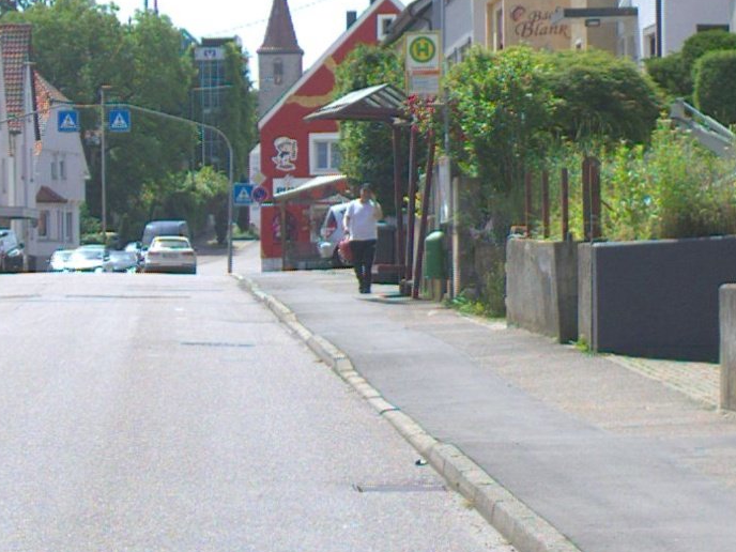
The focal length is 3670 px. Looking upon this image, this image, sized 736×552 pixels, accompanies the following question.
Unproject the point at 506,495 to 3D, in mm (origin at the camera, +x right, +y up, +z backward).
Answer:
(681, -1071, -18029)

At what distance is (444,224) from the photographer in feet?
174

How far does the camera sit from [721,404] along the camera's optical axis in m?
23.9

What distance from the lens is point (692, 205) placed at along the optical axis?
3241 centimetres

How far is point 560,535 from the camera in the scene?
614 inches

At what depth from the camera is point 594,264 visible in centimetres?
3445

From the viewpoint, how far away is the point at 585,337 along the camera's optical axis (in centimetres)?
3287

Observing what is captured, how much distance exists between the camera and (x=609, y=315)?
34.4 m

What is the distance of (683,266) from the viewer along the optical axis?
32.0m

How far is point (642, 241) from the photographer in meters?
32.0
